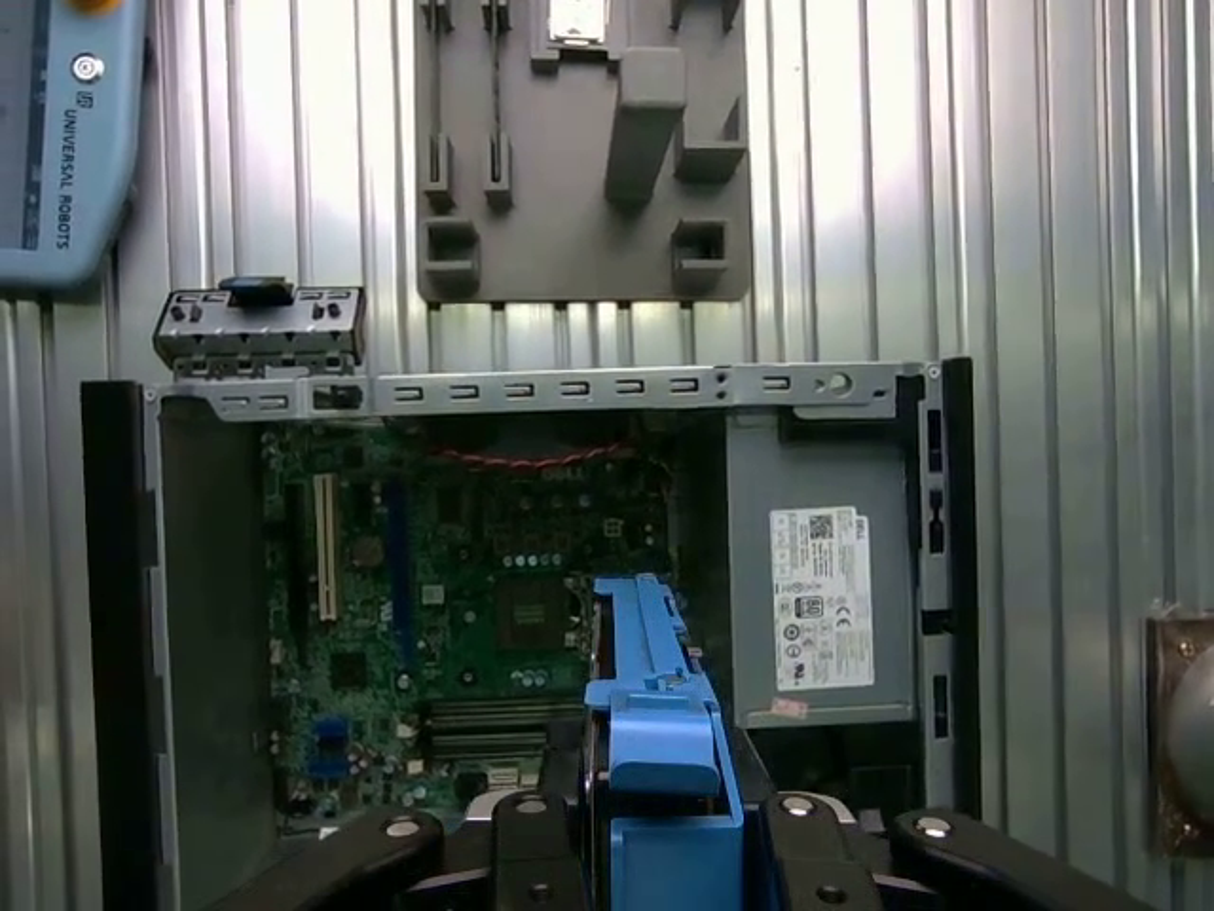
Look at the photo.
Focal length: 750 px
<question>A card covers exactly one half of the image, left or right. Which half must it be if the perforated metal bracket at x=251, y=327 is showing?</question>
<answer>right</answer>
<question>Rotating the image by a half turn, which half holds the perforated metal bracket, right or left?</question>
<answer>right</answer>
